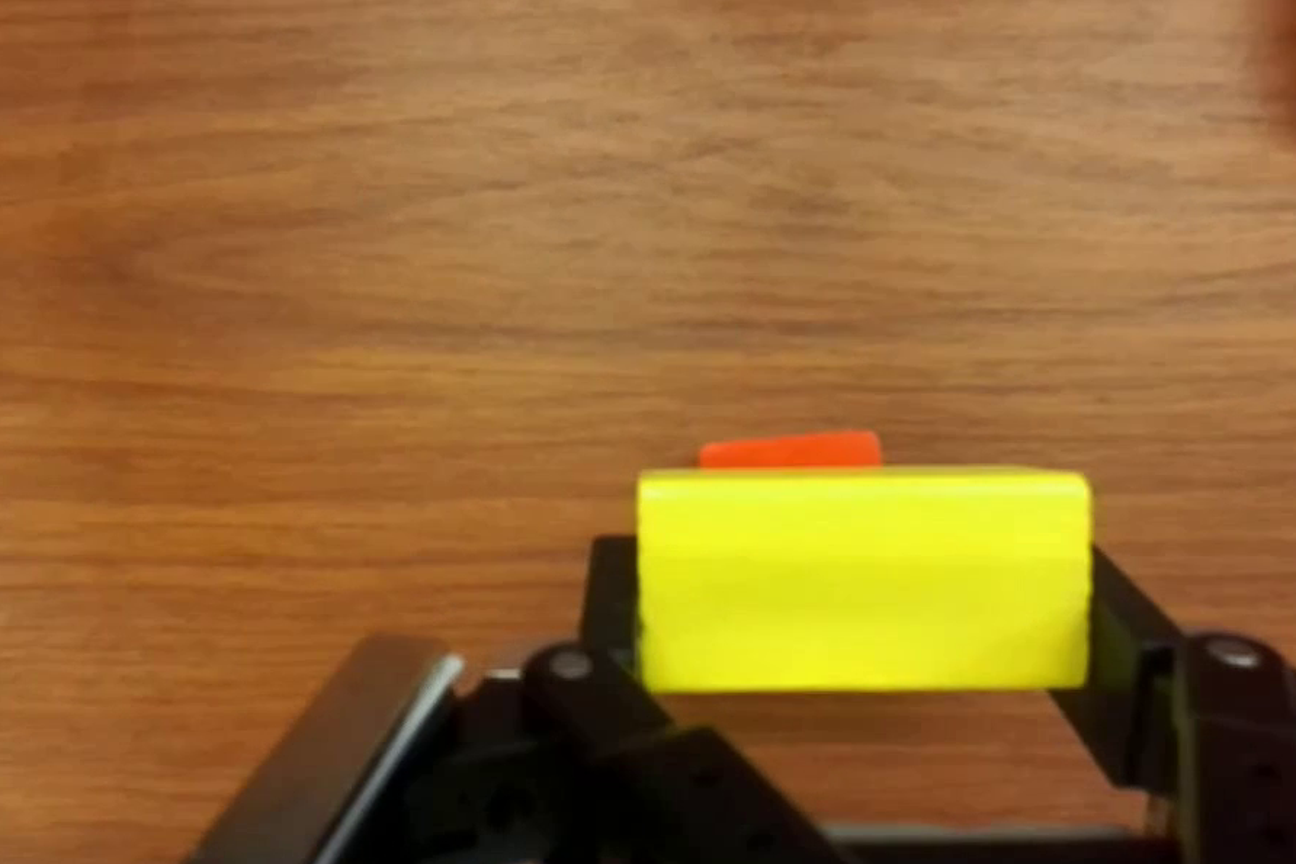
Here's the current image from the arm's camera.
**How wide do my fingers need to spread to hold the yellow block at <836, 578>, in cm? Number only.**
3.0

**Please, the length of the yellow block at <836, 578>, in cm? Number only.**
6.0

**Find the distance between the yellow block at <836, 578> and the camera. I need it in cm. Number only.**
14.2

